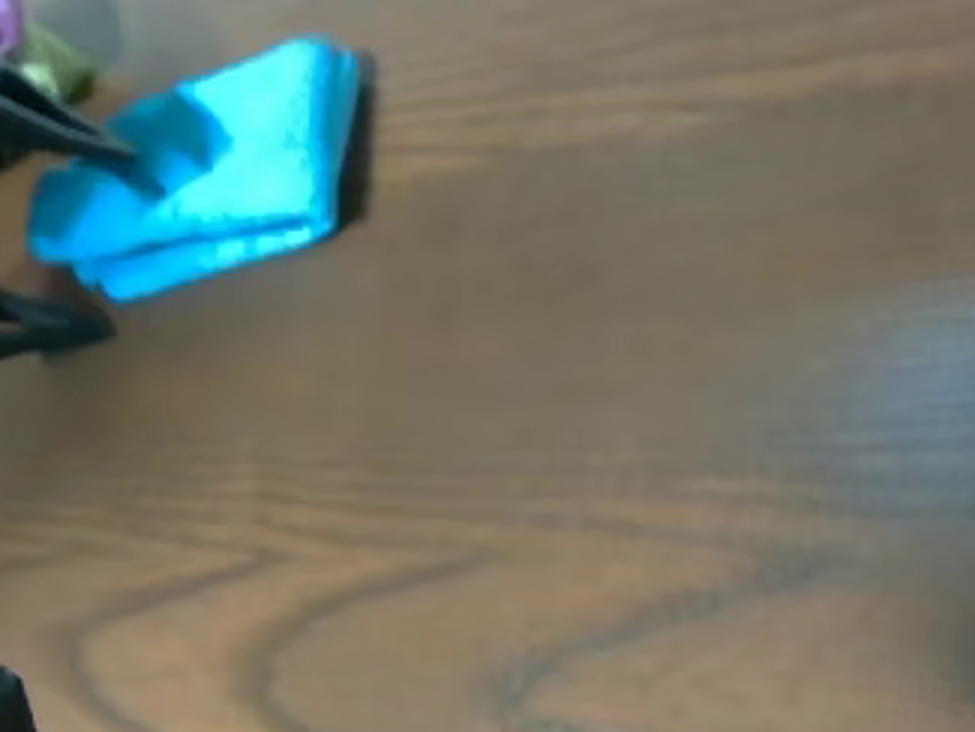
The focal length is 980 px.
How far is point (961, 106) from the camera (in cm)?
33.2
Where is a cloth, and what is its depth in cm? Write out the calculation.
Position in the image: (238, 136)
Opposite edges: (34, 245), (353, 122)
Apparent size = sqrt((353 - 34)^2 + (245 - 122)^2) = 342 px
Actual size: about 16.8 cm
Distance = focal length * actual size / apparent size = 980 * 16.8 / 342 = 48.1 cm
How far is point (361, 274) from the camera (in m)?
0.418
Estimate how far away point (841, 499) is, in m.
0.283
